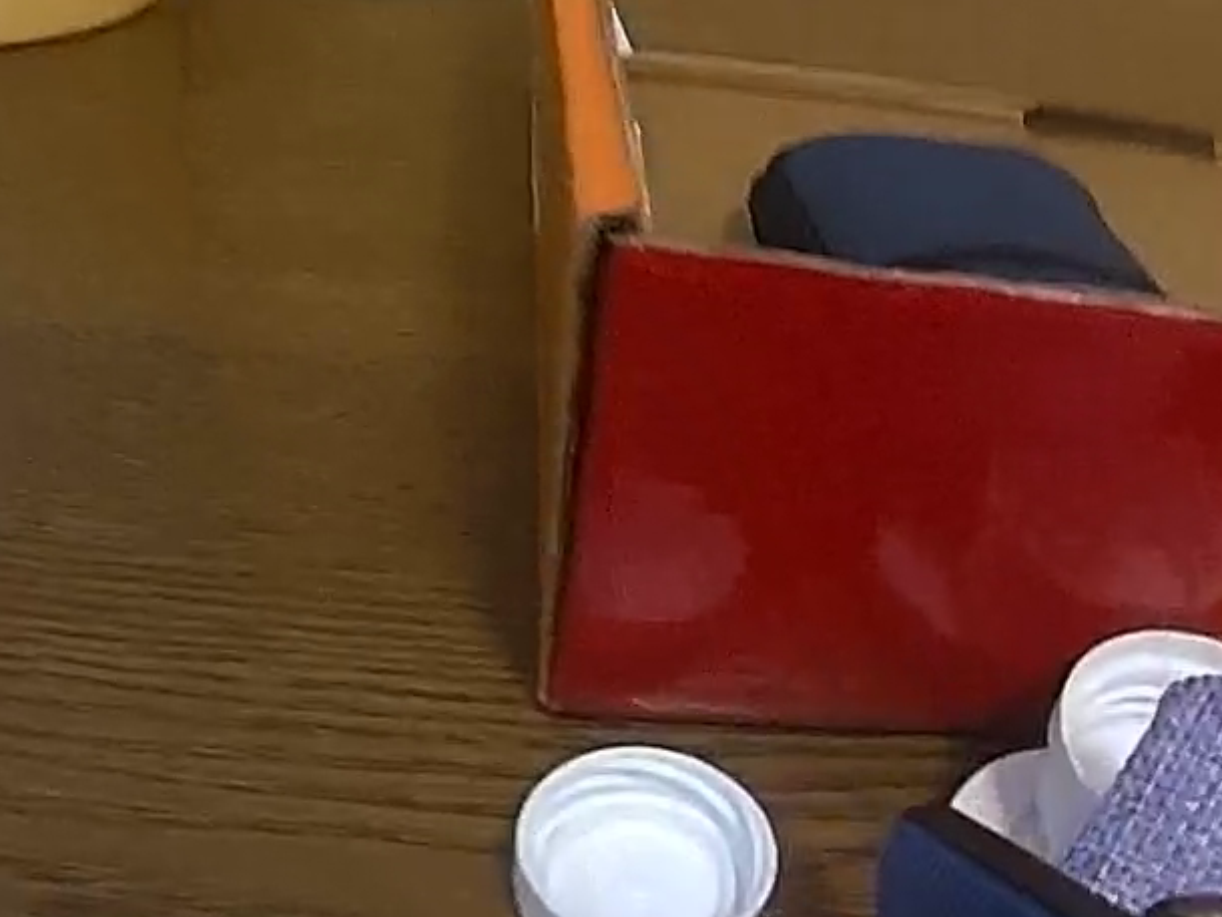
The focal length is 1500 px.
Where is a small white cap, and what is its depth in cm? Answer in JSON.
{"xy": [641, 851], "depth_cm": 16.4}
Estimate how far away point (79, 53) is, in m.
0.376
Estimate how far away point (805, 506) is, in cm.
16.7
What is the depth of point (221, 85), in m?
0.360
